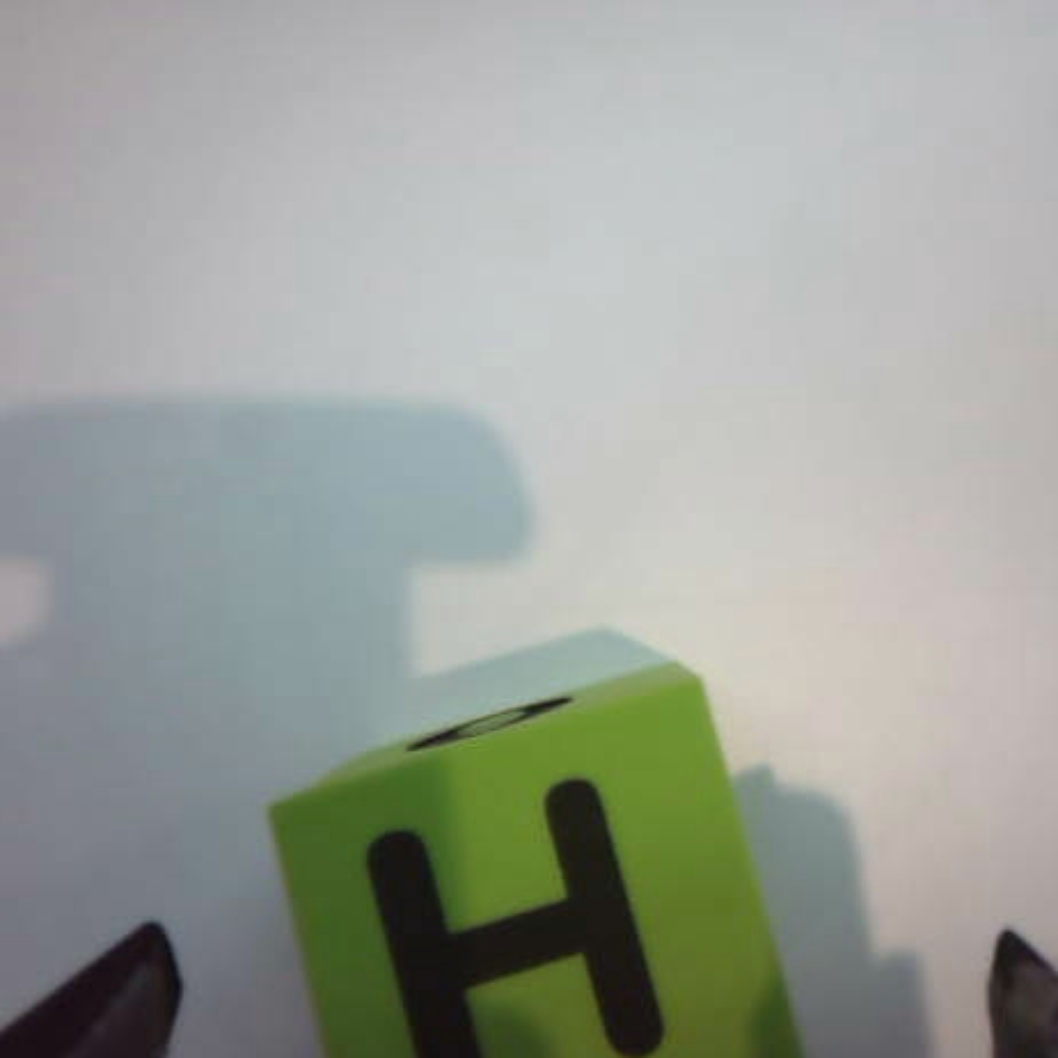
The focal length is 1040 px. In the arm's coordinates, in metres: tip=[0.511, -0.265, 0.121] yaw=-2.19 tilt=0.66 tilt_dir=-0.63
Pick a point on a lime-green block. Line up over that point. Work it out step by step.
Lime-green block: pixel (539, 912)
Spot straight below the gripper: (592, 923)
Gap right in the picture ≈ -0.006 m
Gap up in the picture ≈ 0.001 m
Picture right, in the arm's axes = (cos(yaw), sin(yaw)) = (cos(-2.19), sin(-2.19)) = (-0.580, -0.814)
Picture up, in the arm's axes = (-sin(yaw), cos(yaw)) = (0.814, -0.580)
Move = gap right × picture right + gap up × picture up = -0.006 × (-0.580, -0.814) + 0.001 × (0.814, -0.580) = (0.004, 0.004) m
Goal = tip + move = (0.511, -0.265) + (0.004, 0.004) = (0.515, -0.261) m
Length of the move = √(0.004² + 0.004²) = 0.006 m
Lined up to begin with (within 0.02 m)? 0.006 < 0.02, so yes
